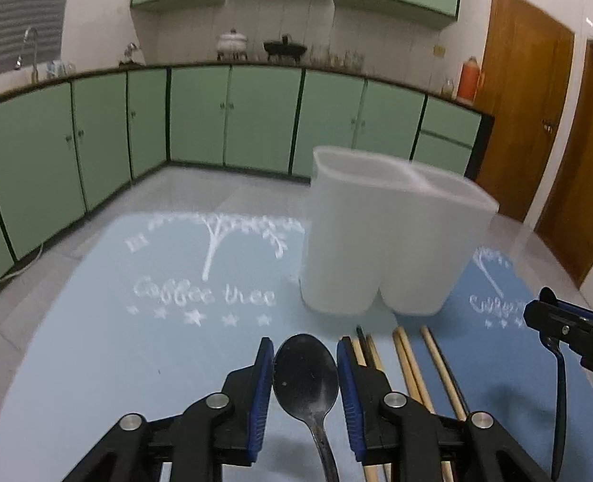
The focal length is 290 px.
[request] Which one's further back, pixel <358, 408> or pixel <145, 195>?
[reply] It's pixel <145, 195>.
[request] Pixel <220, 266> and pixel <257, 317>: which of them is farther from the lens?
[reply] Pixel <220, 266> sits farther back.
[request] In this picture, how far from the camera is pixel <181, 313> in cm?
[reply] I'd say 22.2 cm.
[request] Give me the depth of pixel <282, 326>. In cm, please.
[reply] Pixel <282, 326> sits about 22.5 cm away.
[request] please estimate depth for pixel <481, 313>
In cm, please.
[reply] It's roughly 26.5 cm from the lens.
[request] What's the spatial distance between pixel <257, 317> and pixel <481, 313> in cm?
[reply] 23.8 cm or so.
[request] Distance between pixel <282, 326> and pixel <145, 195> please
In cm, please.
[reply] Looks like 165.4 cm.
